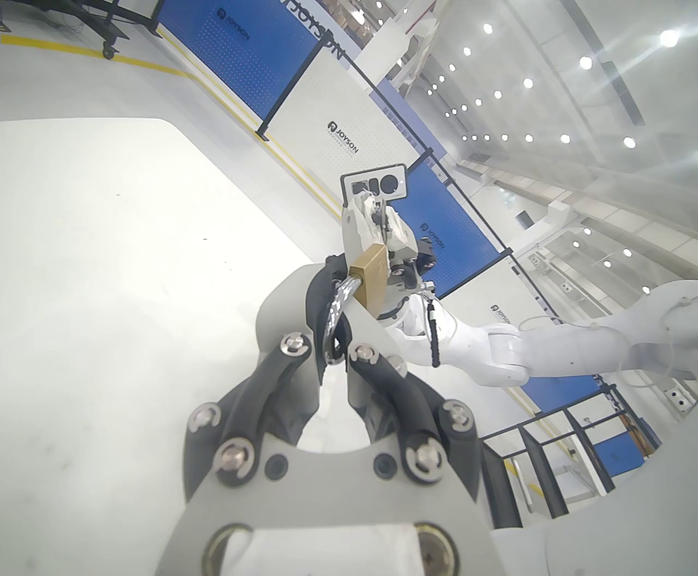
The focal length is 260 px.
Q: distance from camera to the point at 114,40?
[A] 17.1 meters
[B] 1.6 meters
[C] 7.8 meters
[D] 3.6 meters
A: [B] 1.6 meters
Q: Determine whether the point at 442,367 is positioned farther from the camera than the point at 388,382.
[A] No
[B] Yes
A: [B] Yes
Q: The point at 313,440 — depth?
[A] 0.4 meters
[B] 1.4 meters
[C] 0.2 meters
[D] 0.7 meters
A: [A] 0.4 meters
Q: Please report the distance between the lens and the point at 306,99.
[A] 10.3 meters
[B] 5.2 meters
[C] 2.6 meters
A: [C] 2.6 meters
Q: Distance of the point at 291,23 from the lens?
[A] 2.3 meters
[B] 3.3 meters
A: [A] 2.3 meters
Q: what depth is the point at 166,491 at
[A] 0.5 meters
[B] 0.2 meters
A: [B] 0.2 meters
